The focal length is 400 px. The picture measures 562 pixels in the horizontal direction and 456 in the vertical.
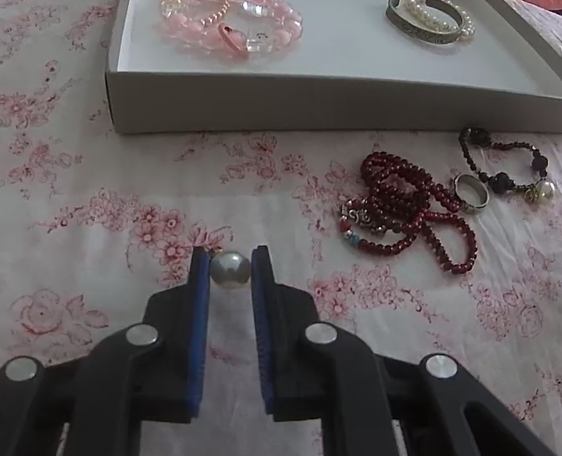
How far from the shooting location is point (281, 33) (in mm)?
205

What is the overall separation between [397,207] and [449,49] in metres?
0.174

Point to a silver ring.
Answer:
(471, 193)

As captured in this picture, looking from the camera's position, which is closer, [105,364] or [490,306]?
[105,364]

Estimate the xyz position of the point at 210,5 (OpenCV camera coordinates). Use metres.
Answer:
(-0.042, -0.139, 0.216)

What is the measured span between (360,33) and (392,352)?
0.681 feet

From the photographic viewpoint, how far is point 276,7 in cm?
22.6

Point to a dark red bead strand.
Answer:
(409,210)

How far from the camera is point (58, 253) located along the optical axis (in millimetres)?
128

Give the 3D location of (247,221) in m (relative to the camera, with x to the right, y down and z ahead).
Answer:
(-0.013, -0.002, 0.152)

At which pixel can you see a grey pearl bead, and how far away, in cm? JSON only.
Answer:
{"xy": [230, 271], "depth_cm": 12.3}

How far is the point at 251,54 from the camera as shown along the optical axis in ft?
0.676

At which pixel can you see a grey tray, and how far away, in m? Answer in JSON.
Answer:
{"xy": [348, 109], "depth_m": 0.173}

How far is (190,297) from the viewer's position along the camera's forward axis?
96 mm

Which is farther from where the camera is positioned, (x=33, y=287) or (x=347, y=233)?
(x=347, y=233)

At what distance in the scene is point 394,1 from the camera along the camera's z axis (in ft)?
0.890

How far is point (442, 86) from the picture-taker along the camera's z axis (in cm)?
16.9

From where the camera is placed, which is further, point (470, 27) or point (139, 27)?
point (470, 27)

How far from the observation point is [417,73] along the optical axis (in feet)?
0.758

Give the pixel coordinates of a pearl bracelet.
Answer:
(431, 23)

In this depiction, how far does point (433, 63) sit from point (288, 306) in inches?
8.74

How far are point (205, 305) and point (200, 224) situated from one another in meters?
0.057
